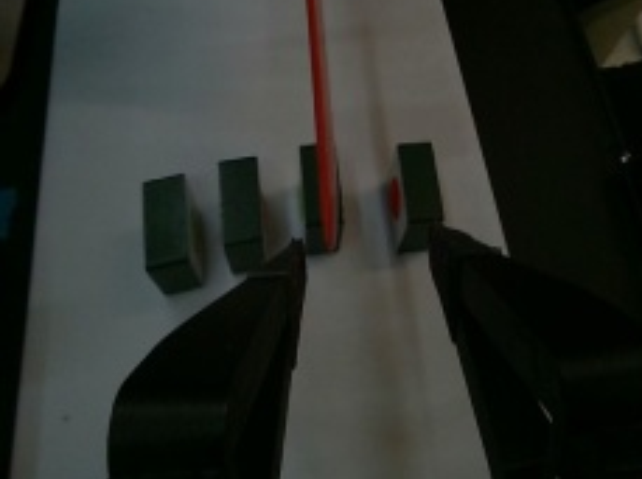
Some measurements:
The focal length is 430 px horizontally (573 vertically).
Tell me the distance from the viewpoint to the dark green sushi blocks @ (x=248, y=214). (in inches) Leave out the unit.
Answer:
8.1
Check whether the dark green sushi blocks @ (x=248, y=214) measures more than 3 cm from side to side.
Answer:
No.
